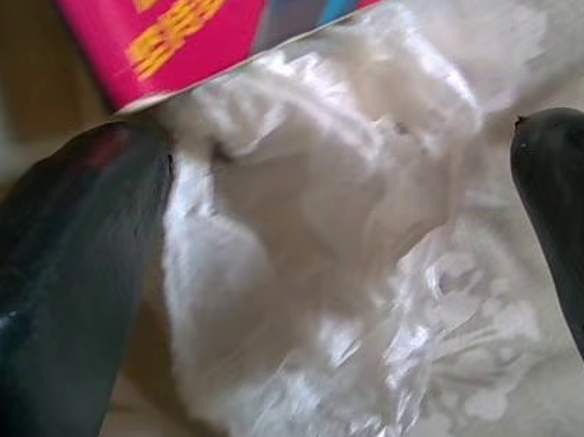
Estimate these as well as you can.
Say the depth of pixel (411,222). Give it in millimetres. Answer in JSON.

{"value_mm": 109}

Say the depth of pixel (183,224). Give it in millimetres. Answer in JSON.

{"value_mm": 103}

Say the depth of pixel (284,127). Give it in millimetres. Answer in JSON.

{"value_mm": 95}

Say the depth of pixel (460,171). Give it in millimetres. Answer in JSON.

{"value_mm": 113}

